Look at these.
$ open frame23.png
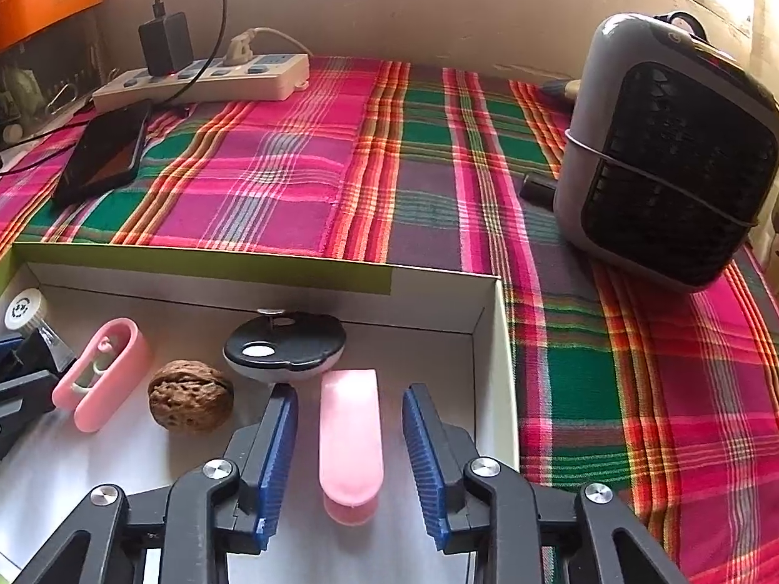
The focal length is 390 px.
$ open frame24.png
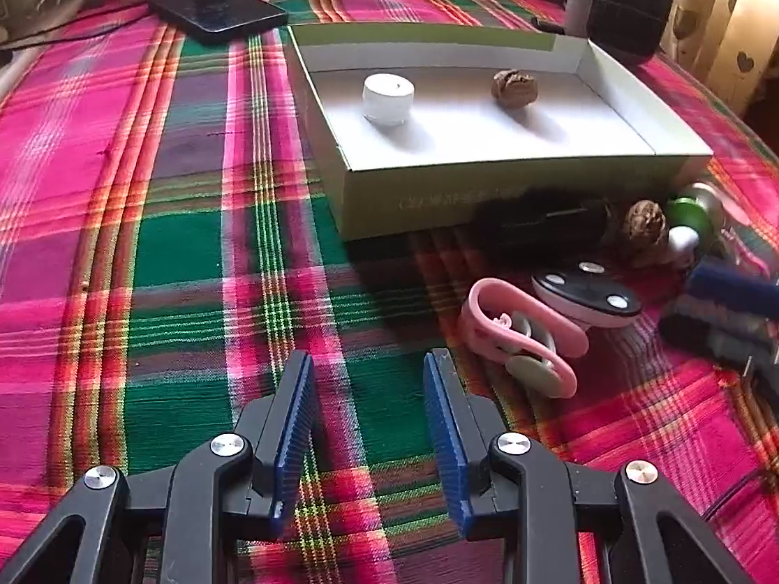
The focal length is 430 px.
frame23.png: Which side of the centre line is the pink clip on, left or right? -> Left.
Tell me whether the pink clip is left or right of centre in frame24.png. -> Right.
